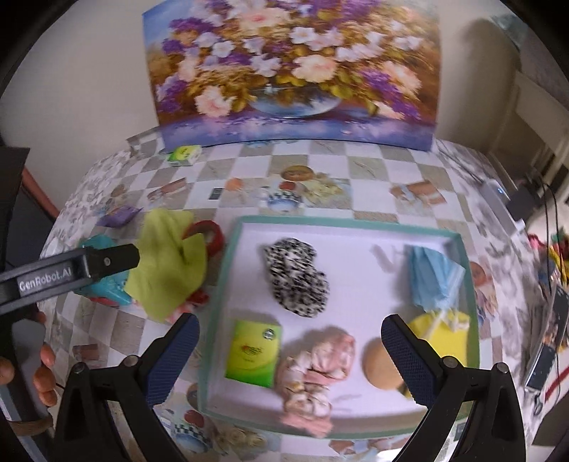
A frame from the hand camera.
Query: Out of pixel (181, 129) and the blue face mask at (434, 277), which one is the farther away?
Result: Pixel (181, 129).
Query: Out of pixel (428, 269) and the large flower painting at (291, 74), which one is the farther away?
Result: The large flower painting at (291, 74).
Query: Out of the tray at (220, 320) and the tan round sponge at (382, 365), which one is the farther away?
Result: The tray.
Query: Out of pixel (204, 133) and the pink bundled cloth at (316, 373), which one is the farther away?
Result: Pixel (204, 133).
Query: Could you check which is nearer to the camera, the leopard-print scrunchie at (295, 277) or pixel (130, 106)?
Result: The leopard-print scrunchie at (295, 277).
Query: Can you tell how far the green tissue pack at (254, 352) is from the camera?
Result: 0.191m.
